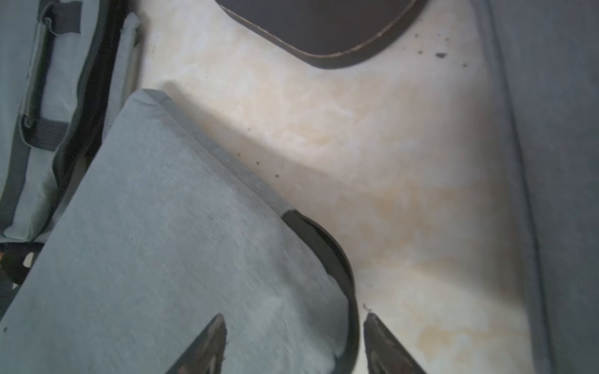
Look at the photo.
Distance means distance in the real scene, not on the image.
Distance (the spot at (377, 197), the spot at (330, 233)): 4.2 centimeters
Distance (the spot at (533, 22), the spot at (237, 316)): 21.1 centimeters
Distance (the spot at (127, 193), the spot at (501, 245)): 27.6 centimeters
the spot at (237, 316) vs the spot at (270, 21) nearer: The spot at (237, 316)
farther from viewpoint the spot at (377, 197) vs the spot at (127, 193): The spot at (127, 193)
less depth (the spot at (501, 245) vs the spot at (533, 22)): The spot at (533, 22)
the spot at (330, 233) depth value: 15.7 centimeters
